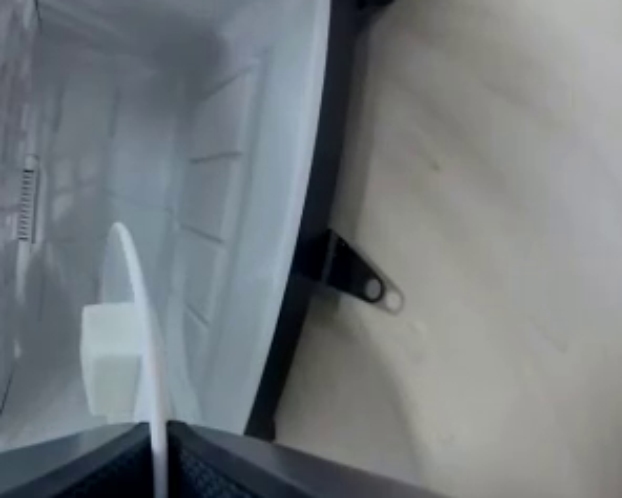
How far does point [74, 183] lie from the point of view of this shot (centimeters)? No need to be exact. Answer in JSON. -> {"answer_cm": 25}
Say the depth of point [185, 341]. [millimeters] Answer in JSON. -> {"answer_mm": 256}
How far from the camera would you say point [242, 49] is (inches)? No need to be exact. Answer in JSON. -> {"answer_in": 9}
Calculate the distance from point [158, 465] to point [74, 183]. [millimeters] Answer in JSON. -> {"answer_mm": 289}
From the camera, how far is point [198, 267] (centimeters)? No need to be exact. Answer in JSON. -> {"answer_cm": 26}
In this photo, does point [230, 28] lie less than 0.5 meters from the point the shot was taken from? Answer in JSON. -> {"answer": true}
